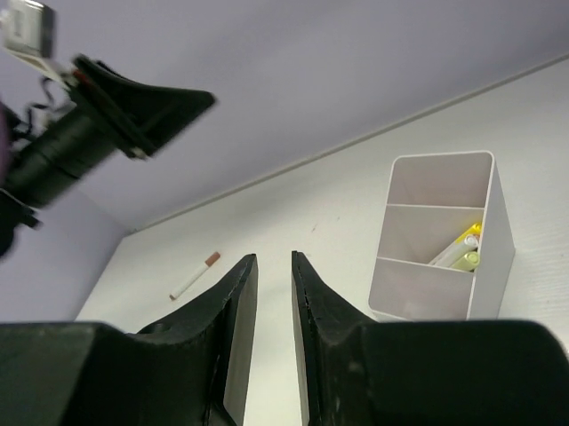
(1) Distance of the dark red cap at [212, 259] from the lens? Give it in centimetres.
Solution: approximately 66.2 cm
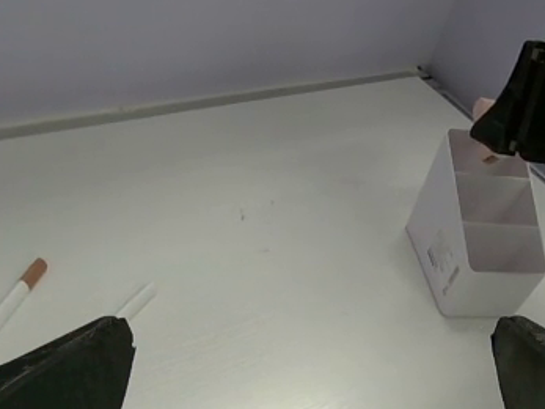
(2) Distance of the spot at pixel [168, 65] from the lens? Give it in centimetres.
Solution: approximately 79.8 cm
